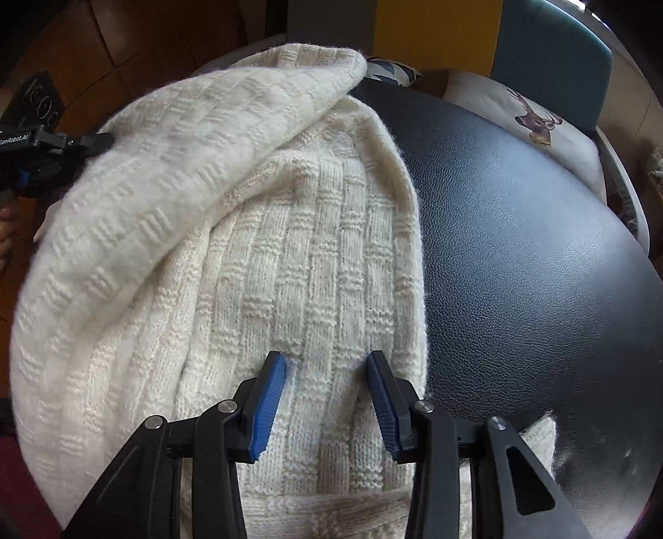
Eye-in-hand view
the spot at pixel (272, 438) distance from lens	9.4 centimeters
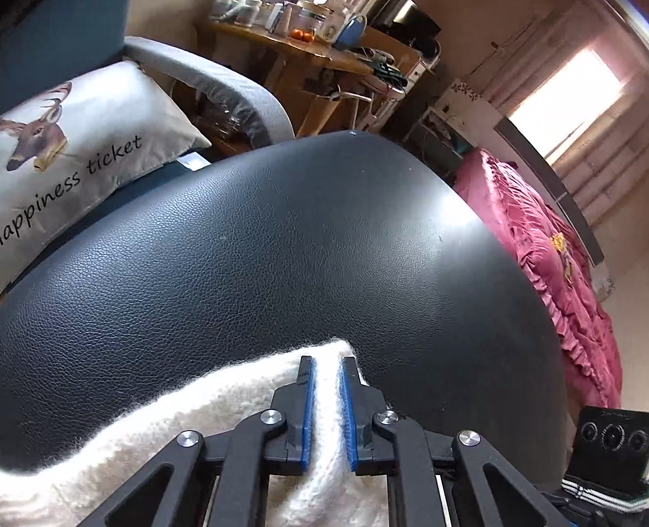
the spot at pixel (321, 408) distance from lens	9.5 centimeters
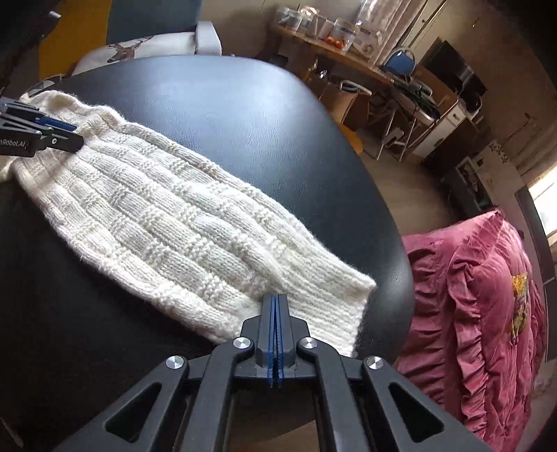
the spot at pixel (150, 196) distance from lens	13.0 centimeters
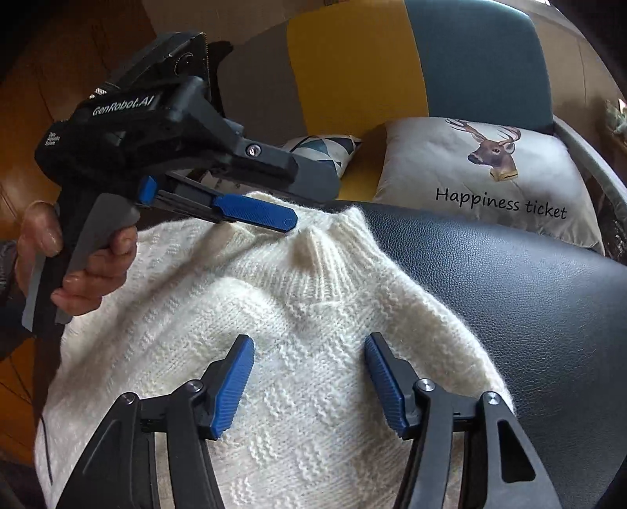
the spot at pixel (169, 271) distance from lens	19.5 centimeters
